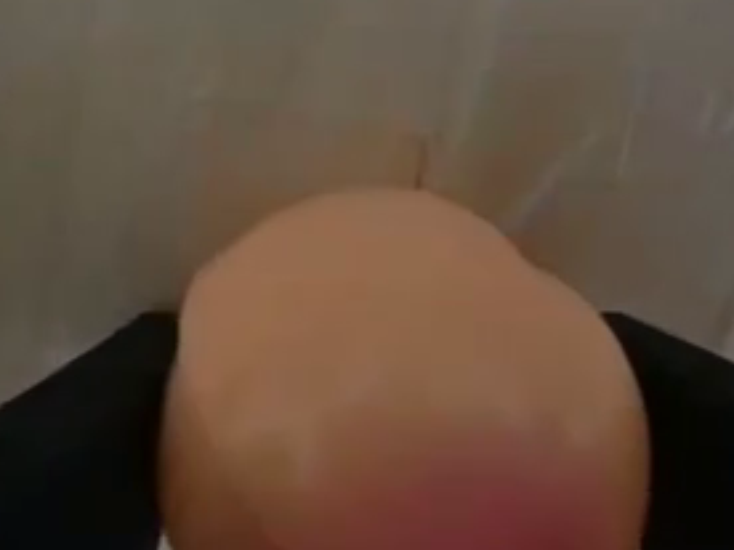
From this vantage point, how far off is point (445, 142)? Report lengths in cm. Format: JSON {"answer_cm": 10.2}
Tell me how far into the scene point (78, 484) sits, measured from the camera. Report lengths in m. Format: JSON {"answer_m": 0.072}
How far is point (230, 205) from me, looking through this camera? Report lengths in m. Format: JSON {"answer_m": 0.098}
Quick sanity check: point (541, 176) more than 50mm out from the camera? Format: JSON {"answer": true}
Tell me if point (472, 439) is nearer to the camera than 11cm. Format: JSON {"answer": true}
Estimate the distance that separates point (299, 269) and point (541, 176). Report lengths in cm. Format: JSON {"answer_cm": 3.7}
